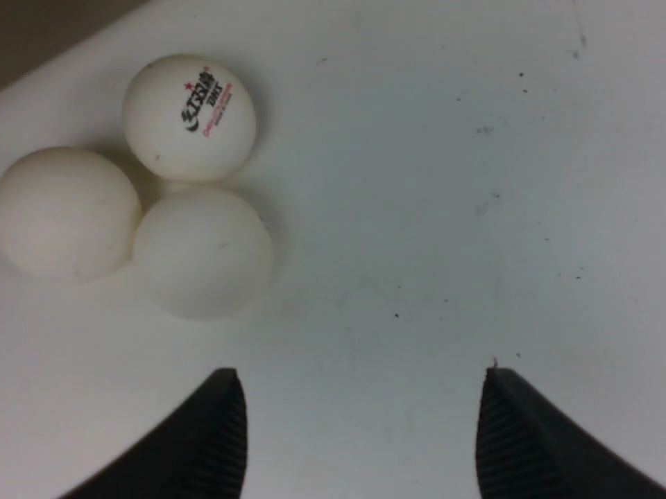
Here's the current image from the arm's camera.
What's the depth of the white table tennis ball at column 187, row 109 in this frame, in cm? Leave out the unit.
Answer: 18.3
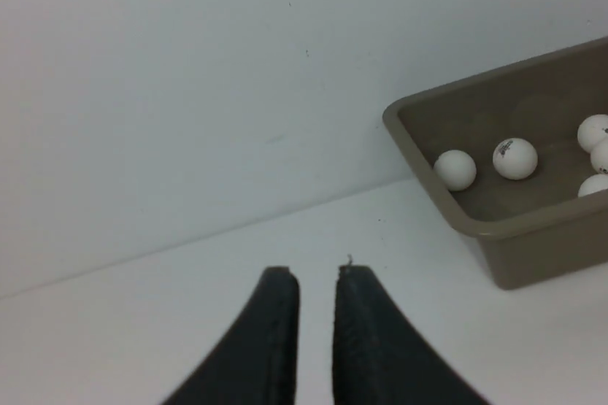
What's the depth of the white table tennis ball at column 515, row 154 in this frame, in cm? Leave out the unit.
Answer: 61.3
